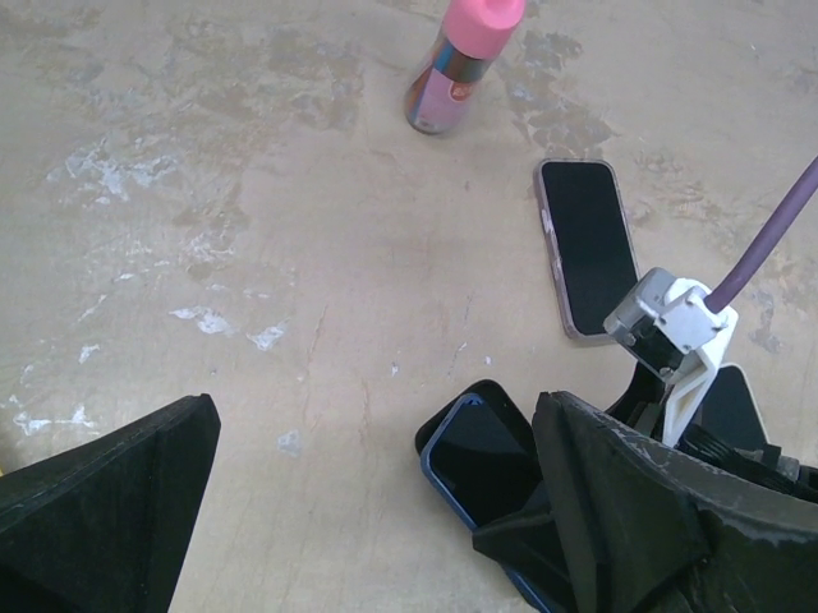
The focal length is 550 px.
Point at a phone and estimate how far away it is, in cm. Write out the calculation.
Location: (592, 258)
Edges: (572, 160), (608, 341)
Size in pixels = sqrt((608 - 572)^2 + (341 - 160)^2) = 185 px
Real size ≈ 15.2 cm
Depth = focal length * real size / size in pixels = 550 * 15.2 / 185 = 45.2 cm
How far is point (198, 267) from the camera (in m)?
0.357
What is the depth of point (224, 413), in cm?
34.1
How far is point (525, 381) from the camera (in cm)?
40.5
